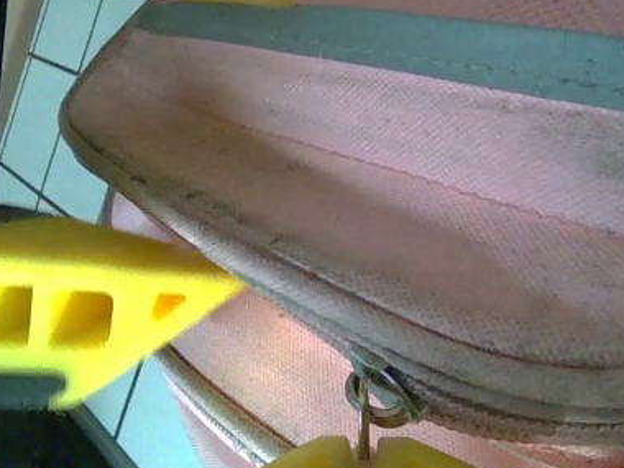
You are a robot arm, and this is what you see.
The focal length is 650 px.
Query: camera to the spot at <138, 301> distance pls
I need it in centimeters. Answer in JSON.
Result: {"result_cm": 11.6}
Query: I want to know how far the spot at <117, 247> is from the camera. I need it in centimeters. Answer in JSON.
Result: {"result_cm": 12.8}
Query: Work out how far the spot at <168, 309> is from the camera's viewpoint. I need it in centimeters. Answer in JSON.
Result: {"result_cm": 11.9}
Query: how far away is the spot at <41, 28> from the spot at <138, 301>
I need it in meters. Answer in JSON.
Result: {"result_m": 0.541}
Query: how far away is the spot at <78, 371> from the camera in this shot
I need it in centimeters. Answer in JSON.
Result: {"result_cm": 11.6}
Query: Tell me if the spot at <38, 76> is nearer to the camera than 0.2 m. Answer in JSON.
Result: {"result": false}
